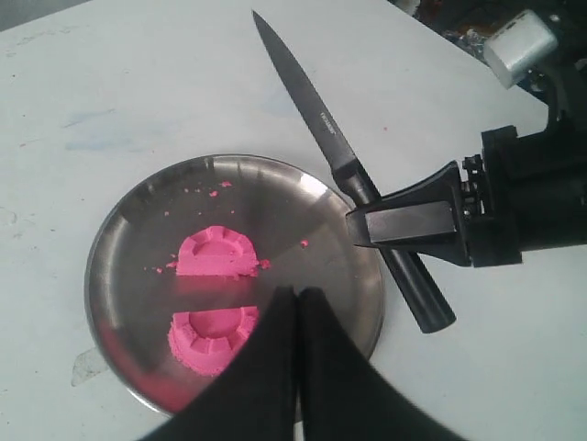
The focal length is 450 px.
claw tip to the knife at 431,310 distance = 0.166 m
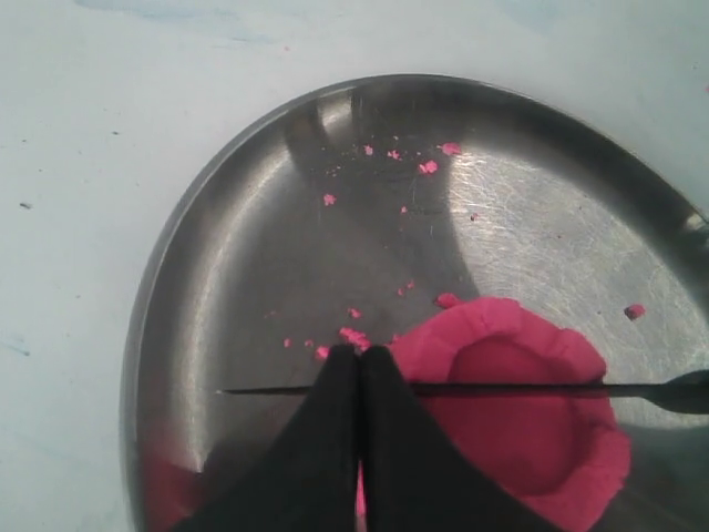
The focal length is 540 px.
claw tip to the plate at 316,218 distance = 0.092 m
